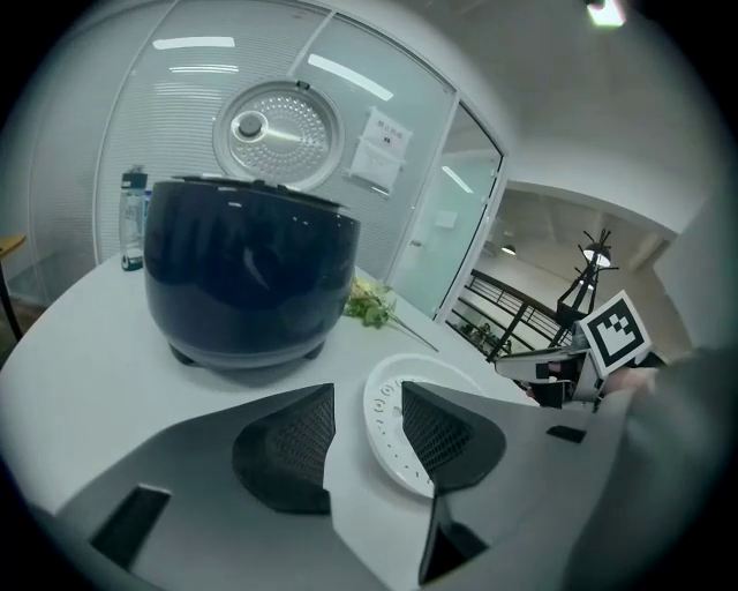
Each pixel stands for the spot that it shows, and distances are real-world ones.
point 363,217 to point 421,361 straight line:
42 inches.
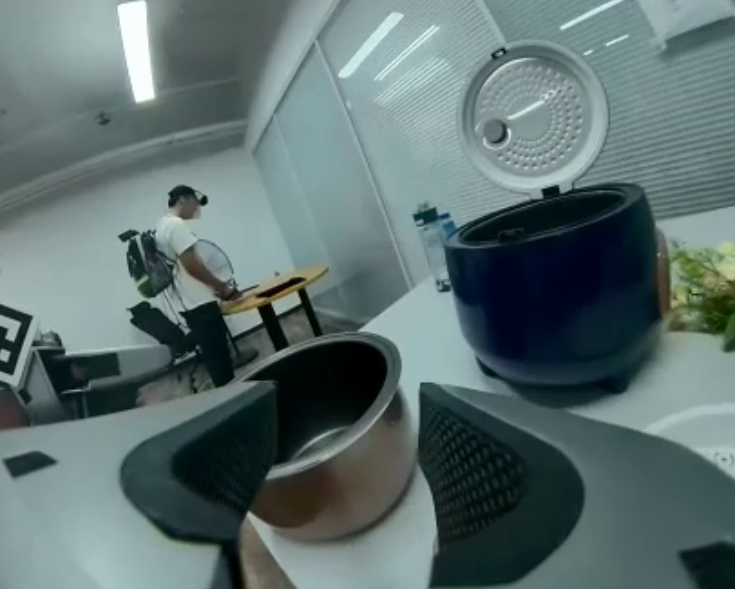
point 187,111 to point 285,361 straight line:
147 inches.
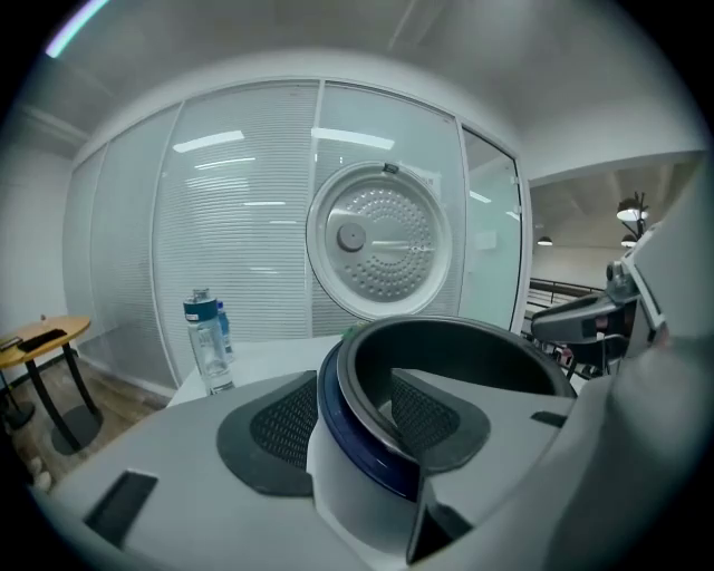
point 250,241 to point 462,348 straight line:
39 inches.
